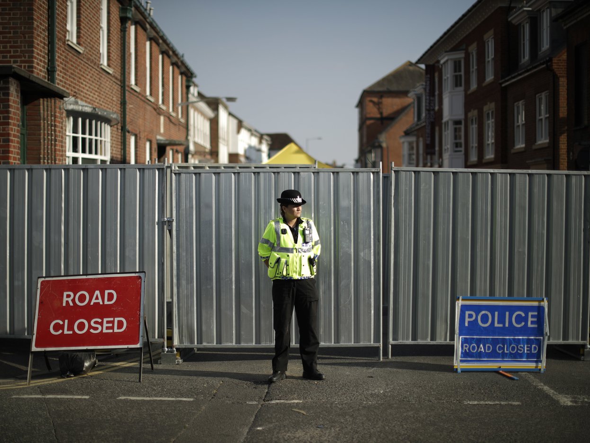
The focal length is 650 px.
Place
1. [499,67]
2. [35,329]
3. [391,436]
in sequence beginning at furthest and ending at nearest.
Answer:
[499,67] → [35,329] → [391,436]

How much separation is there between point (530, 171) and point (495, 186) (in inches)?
20.3

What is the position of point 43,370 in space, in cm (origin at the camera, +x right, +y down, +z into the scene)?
(-294, 174, 758)

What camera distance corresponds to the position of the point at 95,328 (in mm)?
7146

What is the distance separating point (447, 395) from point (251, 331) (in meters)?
2.46

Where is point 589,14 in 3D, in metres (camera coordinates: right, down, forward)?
(8.40, -5.90, 18.70)

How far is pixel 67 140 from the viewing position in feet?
46.3

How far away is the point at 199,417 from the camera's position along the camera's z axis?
5688 mm

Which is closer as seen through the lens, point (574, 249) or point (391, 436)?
point (391, 436)

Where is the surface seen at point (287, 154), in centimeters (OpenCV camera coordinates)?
(-21, -190, 1847)

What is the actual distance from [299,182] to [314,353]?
202 centimetres

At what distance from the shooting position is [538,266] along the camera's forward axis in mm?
7980

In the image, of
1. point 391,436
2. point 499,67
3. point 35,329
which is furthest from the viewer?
point 499,67

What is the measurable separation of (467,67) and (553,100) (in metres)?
11.2

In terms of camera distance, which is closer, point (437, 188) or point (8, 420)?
point (8, 420)

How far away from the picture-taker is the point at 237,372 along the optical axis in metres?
7.44

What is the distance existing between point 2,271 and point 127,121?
40.7 ft

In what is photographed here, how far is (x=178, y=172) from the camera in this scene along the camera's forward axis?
25.4 feet

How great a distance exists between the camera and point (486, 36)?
31757 millimetres

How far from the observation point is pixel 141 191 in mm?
7795

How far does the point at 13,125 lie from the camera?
1094 cm

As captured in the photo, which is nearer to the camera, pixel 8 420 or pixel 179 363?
pixel 8 420

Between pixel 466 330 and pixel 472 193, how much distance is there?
65.2 inches
